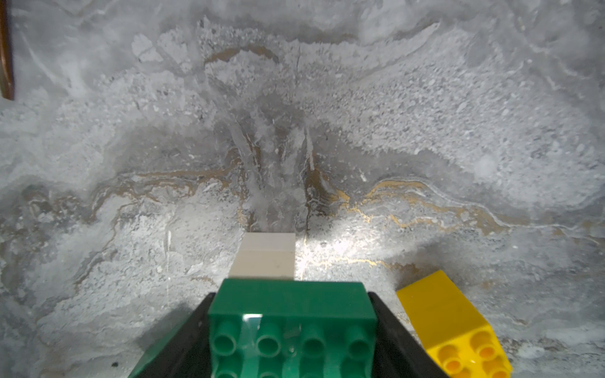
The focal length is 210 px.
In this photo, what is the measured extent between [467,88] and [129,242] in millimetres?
217

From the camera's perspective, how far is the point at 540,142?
0.11 metres

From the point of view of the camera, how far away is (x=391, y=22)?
0.334ft

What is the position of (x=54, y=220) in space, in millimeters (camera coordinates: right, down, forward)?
(-159, 22, 141)

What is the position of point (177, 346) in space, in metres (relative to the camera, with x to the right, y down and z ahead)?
(-0.036, 0.047, 0.066)

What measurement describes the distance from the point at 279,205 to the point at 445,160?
9.7 centimetres

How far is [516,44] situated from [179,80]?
169 mm

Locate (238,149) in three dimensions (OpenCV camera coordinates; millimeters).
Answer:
(-32, -19, 122)

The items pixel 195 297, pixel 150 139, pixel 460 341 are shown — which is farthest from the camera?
pixel 195 297

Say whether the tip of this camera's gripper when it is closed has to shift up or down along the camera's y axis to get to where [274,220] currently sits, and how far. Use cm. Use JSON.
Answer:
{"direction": "up", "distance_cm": 3.0}

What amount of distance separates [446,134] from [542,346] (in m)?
0.16

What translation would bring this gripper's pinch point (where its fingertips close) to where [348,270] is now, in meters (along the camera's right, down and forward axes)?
(0.035, 0.001, 0.043)

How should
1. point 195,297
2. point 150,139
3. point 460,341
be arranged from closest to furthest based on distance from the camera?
point 460,341 < point 150,139 < point 195,297

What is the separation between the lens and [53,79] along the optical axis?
11.8 cm

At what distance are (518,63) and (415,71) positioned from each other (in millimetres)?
49

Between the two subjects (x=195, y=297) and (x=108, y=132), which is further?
(x=195, y=297)

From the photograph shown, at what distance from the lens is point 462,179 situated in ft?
0.39

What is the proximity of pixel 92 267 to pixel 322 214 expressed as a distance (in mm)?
165

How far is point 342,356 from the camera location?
0.07 m

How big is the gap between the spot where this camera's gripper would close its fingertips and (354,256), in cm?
5.6

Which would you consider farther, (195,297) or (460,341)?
(195,297)

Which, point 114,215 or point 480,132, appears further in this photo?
point 114,215

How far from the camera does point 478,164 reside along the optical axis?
116 millimetres

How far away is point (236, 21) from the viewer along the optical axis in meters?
0.11

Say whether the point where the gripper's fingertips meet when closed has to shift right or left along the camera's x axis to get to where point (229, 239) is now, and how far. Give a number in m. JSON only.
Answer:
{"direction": "left", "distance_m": 0.042}

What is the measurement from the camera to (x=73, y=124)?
0.12 m

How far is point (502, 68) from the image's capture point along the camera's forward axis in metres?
0.10
